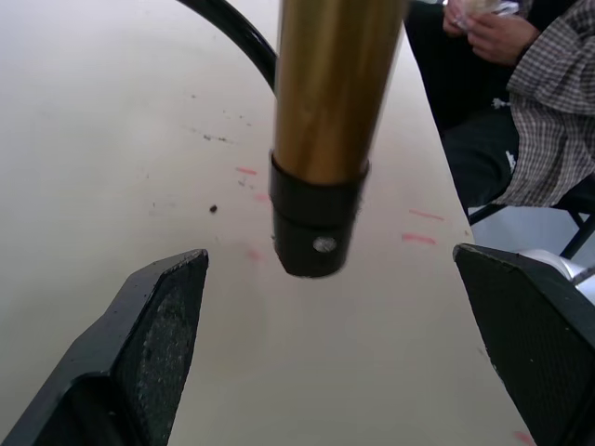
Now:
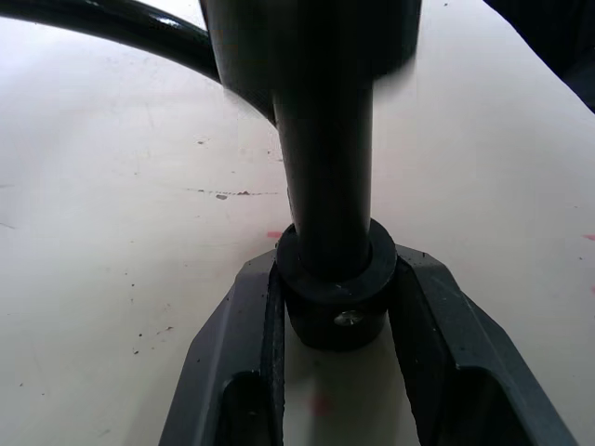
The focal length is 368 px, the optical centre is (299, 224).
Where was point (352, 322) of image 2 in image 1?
on the gripper
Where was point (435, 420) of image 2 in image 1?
on the gripper
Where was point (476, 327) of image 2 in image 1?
on the gripper
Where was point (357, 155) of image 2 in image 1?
on the gripper
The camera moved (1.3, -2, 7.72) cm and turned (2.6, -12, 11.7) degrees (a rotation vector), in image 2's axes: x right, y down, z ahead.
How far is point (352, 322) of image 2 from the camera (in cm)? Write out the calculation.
In image 1: it moves with the camera, so can't triangulate
Estimated depth: about 8.1 cm
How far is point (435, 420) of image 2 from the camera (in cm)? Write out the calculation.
In image 1: it moves with the camera, so can't triangulate
Estimated depth: about 6.4 cm
